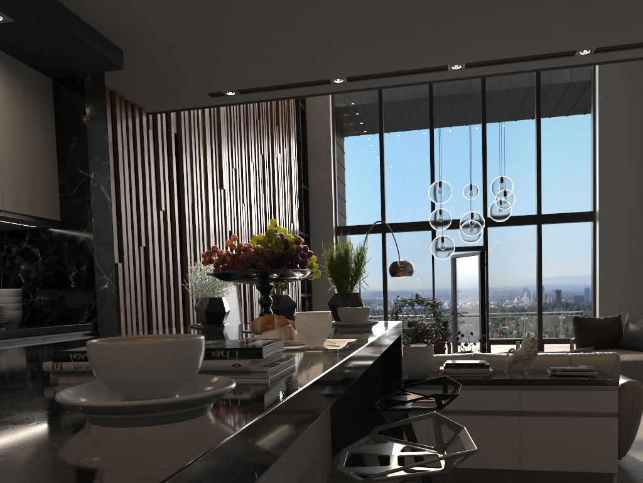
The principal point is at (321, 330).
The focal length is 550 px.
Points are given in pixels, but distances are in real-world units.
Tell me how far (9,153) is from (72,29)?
692mm

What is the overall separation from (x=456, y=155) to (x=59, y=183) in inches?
299

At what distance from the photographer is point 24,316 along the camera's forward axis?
3.27 m

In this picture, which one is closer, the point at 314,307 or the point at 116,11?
the point at 116,11

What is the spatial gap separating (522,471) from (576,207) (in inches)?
270

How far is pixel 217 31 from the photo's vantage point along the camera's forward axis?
2.84m

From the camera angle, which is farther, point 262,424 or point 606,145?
point 606,145

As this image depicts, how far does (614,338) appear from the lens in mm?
7770

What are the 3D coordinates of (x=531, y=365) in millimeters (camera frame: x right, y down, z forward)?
(1480, 243, 3872)

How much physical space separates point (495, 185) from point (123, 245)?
3.77 meters

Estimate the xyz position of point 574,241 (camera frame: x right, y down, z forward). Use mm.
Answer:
(4168, -1481, 9064)

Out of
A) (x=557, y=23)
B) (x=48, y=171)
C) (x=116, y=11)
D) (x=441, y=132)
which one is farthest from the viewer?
(x=441, y=132)

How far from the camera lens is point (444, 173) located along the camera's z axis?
943cm

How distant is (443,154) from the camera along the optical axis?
370 inches

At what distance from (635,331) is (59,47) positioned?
24.3ft

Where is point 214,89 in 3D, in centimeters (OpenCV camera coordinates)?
(-71, -159, 363)

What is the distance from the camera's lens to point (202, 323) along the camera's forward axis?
86.2 inches

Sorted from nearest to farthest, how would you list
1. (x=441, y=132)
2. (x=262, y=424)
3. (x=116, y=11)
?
1. (x=262, y=424)
2. (x=116, y=11)
3. (x=441, y=132)

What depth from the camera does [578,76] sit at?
29.2 feet

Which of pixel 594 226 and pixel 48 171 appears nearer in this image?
pixel 48 171

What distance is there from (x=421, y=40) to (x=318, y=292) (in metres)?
6.82

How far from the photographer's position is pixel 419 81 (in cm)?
360

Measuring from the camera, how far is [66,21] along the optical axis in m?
2.57
